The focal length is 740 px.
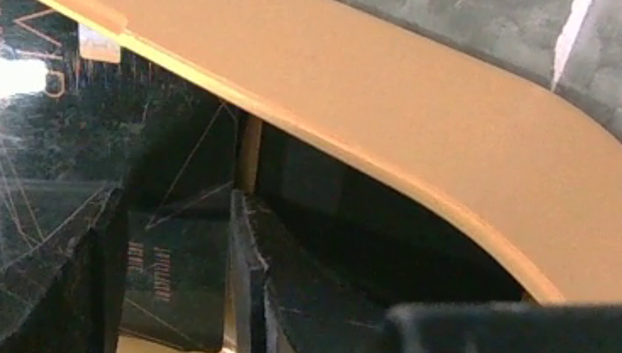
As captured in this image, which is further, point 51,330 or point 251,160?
point 251,160

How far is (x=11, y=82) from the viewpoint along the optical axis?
142mm

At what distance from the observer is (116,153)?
0.479ft

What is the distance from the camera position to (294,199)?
0.454ft

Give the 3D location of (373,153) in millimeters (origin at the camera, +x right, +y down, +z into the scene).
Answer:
(7, -3, 87)

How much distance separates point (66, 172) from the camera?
15.1 centimetres

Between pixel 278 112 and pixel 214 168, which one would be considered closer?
pixel 278 112

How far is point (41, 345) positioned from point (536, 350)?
2.36 inches

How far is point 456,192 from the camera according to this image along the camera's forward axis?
85 millimetres

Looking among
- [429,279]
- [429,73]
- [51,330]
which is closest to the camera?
[51,330]

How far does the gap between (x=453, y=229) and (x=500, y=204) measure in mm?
39

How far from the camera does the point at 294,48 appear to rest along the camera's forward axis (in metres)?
0.11

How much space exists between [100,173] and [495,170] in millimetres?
87

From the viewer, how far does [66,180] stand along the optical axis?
0.15 meters

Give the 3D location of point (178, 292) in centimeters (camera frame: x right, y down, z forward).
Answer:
(-3.0, 2.6, 16.3)

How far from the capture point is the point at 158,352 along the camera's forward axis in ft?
0.57

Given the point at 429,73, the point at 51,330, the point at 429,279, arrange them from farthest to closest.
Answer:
the point at 429,279 → the point at 429,73 → the point at 51,330

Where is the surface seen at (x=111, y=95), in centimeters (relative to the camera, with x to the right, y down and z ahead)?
(-3.9, -1.6, 13.9)

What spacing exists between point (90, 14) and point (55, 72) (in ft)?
0.13

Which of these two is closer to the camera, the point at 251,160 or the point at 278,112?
the point at 278,112

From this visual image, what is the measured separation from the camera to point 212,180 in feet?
0.48

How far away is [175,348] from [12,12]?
0.283 feet
